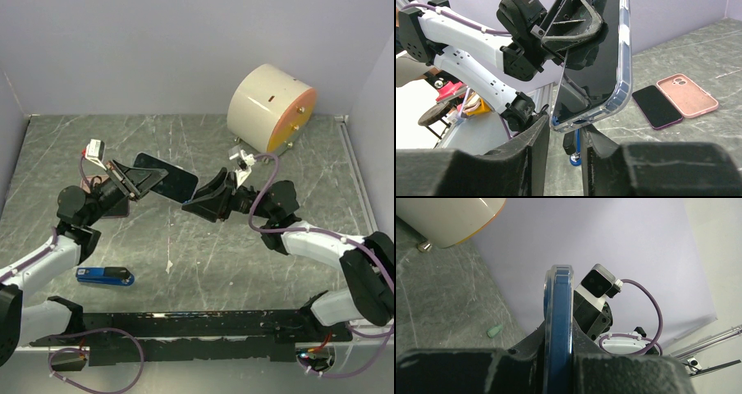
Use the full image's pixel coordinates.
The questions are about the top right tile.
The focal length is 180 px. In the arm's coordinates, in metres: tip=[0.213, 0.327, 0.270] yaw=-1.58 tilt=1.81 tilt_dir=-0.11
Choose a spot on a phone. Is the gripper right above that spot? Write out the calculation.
Phone: pixel (593, 77)
Going straight down, the gripper lands at: (565, 119)
Offset right in the picture ≈ 0.035 m
Offset up in the picture ≈ -0.007 m (as if seen from straight overhead; perspective puts the point's pixel above the landing spot)
Picture right, in the arm's axes = (cos(yaw), sin(yaw)) = (cos(-1.58), sin(-1.58)) = (-0.009, -1.000)
Picture up, in the arm's axes = (-sin(yaw), cos(yaw)) = (1.000, -0.009)
Move = offset right * picture right + offset up * picture up = 0.035 * (-0.009, -1.000) + (-0.007) * (1.000, -0.009) = (-0.007, -0.035) m
Goal = tip + move = (0.213, 0.327) + (-0.007, -0.035) = (0.206, 0.292) m
Distance to move = sqrt((-0.007)^2 + (-0.035)^2) = 0.036 m
Lined up (within 0.02 m)? 0.036 >= 0.02, so no
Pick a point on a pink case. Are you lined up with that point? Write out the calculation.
Pink case: pixel (687, 95)
Going straight down, the gripper lands at: (565, 119)
Offset right in the picture ≈ 0.213 m
Offset up in the picture ≈ 0.249 m
Picture right, in the arm's axes = (cos(yaw), sin(yaw)) = (cos(-1.58), sin(-1.58)) = (-0.009, -1.000)
Picture up, in the arm's axes = (-sin(yaw), cos(yaw)) = (1.000, -0.009)
Move = offset right * picture right + offset up * picture up = 0.213 * (-0.009, -1.000) + 0.249 * (1.000, -0.009) = (0.247, -0.215) m
Goal = tip + move = (0.213, 0.327) + (0.247, -0.215) = (0.460, 0.112) m
Distance to move = sqrt(0.247^2 + (-0.215)^2) = 0.327 m
Lined up (within 0.02 m)? 0.327 >= 0.02, so no
